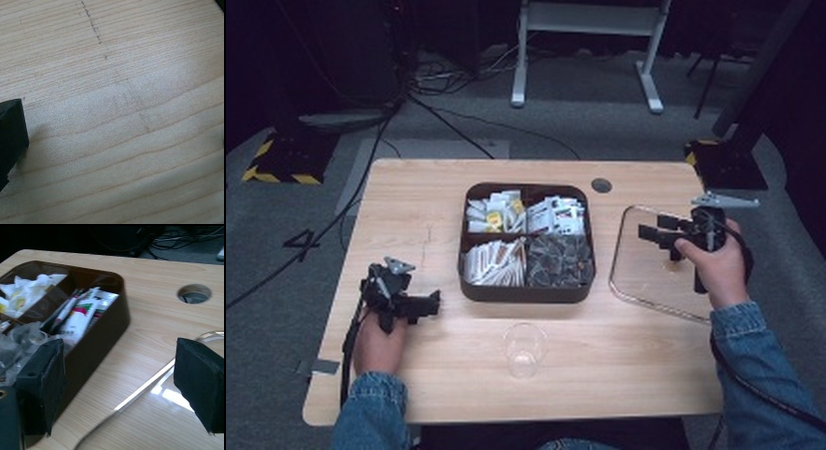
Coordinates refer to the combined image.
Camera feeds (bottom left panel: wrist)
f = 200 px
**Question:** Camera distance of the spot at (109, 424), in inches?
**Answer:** approx. 8.4 inches

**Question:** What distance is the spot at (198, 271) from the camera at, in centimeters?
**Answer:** approx. 35.6 centimeters

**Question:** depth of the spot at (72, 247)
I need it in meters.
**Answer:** approx. 1.548 meters

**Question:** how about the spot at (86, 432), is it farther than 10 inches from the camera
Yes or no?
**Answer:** no

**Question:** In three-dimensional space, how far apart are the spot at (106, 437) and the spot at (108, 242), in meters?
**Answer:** approx. 1.599 meters

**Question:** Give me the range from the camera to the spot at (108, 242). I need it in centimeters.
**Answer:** approx. 156.5 centimeters

